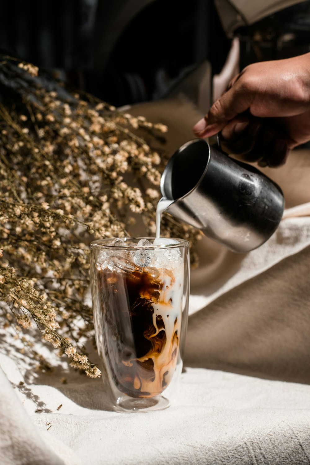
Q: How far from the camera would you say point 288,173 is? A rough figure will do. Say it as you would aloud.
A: Sixty-six centimetres.
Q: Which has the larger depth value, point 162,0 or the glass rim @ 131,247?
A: Point 162,0.
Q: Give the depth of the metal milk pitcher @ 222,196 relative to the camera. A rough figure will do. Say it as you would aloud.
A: Fifty-three centimetres.
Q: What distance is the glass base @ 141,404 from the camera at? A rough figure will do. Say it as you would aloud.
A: Fifty-two centimetres.
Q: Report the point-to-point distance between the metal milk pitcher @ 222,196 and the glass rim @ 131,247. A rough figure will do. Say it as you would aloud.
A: Nine centimetres.
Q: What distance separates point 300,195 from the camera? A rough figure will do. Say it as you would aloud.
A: Sixty-six centimetres.
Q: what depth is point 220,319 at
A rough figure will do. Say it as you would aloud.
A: Sixty-one centimetres.
